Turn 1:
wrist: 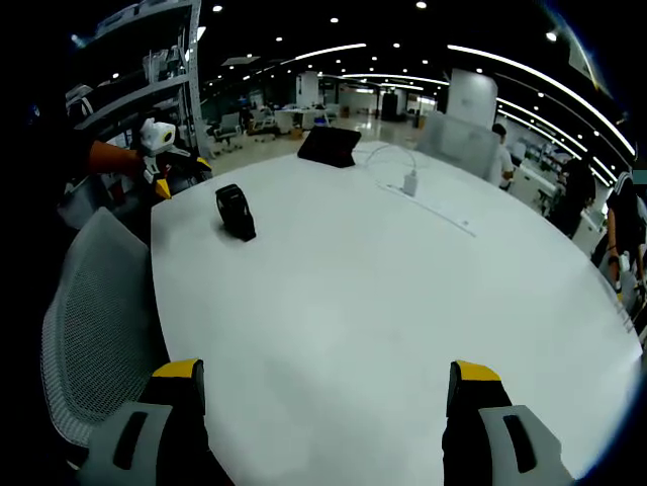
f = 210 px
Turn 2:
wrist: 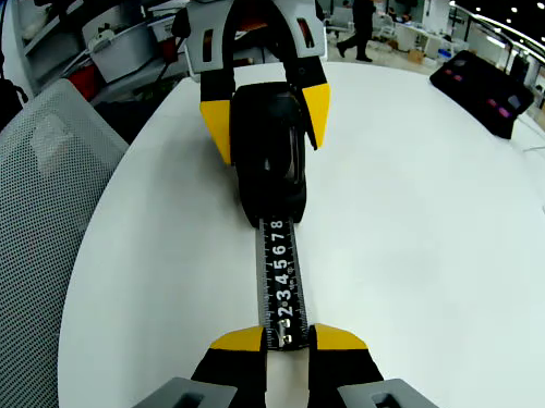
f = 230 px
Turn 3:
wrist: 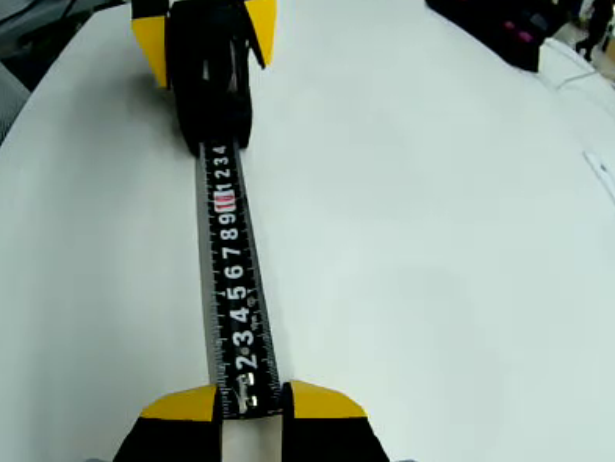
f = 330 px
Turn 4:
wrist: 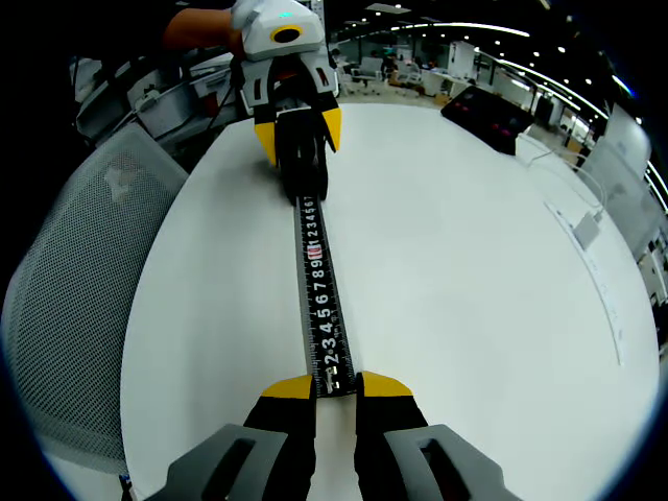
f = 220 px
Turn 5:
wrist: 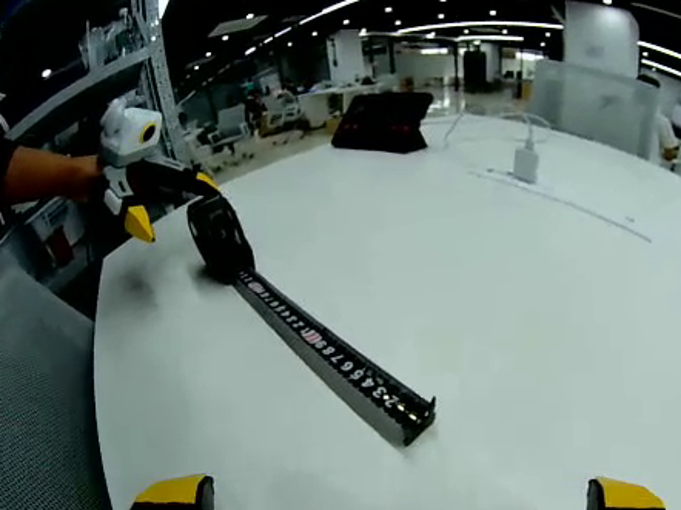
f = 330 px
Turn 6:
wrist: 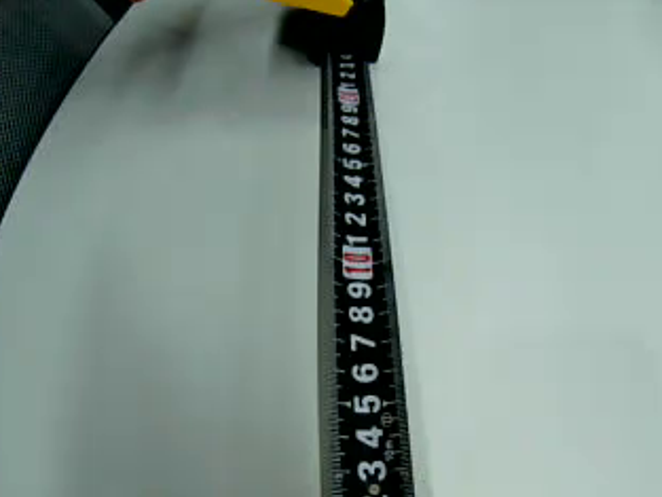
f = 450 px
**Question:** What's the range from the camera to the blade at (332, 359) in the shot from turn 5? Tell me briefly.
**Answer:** It's about 20.4 centimeters away.

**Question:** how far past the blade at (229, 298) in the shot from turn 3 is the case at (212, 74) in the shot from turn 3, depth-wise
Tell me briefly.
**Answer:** I'd say 2.7 centimeters.

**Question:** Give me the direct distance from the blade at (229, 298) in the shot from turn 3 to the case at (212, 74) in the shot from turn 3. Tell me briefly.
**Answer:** Just about 12.0 centimeters.

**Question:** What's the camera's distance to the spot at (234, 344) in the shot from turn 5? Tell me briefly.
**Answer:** I'd say 24.8 centimeters.

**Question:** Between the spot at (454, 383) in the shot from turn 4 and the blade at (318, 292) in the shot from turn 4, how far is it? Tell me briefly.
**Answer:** Just about 11.1 centimeters.

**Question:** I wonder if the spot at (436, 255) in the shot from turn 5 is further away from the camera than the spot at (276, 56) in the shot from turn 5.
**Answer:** No.

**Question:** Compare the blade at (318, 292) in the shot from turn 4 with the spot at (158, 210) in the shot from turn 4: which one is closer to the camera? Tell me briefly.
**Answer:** The blade at (318, 292) in the shot from turn 4 is nearer.

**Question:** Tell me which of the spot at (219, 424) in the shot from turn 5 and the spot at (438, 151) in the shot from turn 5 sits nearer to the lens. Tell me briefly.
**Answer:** The spot at (219, 424) in the shot from turn 5 is nearer.

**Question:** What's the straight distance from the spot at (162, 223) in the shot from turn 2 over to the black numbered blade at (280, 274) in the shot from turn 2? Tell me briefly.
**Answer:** Approximately 11.0 centimeters.

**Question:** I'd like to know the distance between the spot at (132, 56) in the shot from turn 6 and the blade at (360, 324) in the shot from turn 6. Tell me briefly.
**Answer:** About 26.9 centimeters, straight-line.

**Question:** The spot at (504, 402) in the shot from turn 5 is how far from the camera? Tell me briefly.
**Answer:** Its depth is about 15.8 centimeters.

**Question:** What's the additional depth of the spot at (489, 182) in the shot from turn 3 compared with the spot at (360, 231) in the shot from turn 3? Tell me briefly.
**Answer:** Just about 3.2 centimeters.

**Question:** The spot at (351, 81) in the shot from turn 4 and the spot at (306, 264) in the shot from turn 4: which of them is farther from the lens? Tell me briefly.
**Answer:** The spot at (351, 81) in the shot from turn 4, by depth.

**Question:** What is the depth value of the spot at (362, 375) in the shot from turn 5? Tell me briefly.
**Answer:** Estimated at 18.7 centimeters.

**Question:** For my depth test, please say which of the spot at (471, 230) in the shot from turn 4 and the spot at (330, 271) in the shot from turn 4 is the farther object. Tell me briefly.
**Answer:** The spot at (471, 230) in the shot from turn 4 is the farther one.

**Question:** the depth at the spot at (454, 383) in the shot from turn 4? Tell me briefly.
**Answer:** I'd estimate 11.3 centimeters.

